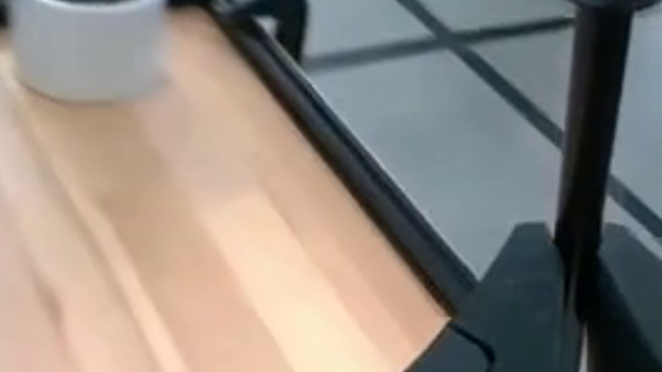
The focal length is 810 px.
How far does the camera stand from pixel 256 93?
0.621 meters

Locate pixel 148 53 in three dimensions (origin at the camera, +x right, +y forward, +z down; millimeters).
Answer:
(-121, 586, -92)

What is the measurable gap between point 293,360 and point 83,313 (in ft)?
0.361

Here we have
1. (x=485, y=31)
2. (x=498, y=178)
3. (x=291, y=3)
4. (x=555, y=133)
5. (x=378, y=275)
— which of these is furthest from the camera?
(x=485, y=31)

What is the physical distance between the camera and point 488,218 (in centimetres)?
181.6

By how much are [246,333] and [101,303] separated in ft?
0.250

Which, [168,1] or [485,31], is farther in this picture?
[485,31]

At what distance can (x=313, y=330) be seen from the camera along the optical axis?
0.469 metres

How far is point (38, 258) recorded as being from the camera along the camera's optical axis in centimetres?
48.3

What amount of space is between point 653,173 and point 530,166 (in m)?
0.357

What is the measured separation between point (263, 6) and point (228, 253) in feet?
0.786

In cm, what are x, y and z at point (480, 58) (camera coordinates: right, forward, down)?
(43.6, 232.0, -37.1)

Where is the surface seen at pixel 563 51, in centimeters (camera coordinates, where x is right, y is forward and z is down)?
(72.2, 243.7, -42.1)

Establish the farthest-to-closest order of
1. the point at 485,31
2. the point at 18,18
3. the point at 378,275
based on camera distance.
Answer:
the point at 485,31
the point at 18,18
the point at 378,275

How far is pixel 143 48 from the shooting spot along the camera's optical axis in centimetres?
57.7

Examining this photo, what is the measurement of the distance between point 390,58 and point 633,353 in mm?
2205

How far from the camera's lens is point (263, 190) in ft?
1.794

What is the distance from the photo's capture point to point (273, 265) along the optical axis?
50.1 centimetres

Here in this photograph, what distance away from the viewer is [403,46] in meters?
2.310

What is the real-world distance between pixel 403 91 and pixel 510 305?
2084mm

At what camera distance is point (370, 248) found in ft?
1.711

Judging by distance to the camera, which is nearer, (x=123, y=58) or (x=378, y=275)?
(x=378, y=275)

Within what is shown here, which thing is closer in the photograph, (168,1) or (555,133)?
(168,1)
